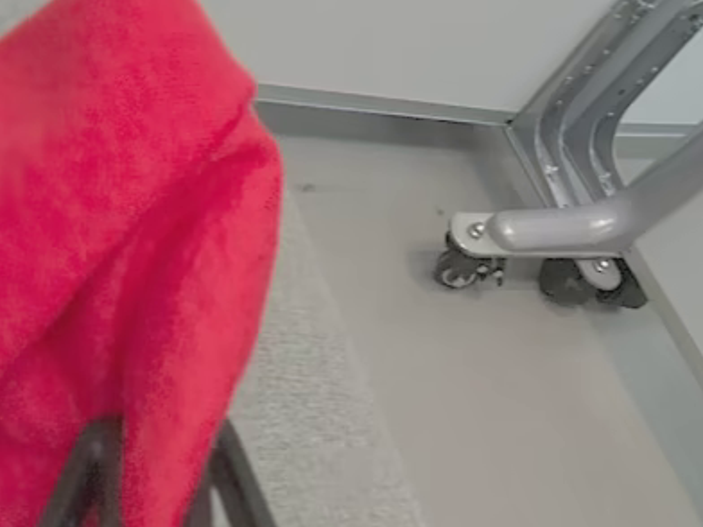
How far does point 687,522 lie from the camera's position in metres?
0.812

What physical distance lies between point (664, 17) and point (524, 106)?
0.146 m

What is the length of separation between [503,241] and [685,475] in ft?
0.861

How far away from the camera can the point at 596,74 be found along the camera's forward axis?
92.9 cm

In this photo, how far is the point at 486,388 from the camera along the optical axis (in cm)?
80.0

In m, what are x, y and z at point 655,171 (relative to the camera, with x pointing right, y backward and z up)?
(0.268, -0.904, 0.081)

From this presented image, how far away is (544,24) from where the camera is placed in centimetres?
87.7

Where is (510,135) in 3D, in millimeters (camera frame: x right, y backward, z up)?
(156, -997, 130)

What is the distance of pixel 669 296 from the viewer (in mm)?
889

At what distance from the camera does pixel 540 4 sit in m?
0.852

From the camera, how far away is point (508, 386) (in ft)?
2.681

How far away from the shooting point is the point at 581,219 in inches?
35.91

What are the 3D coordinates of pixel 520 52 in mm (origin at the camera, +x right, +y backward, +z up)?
(147, -895, 191)

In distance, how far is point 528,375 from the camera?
2.753 feet
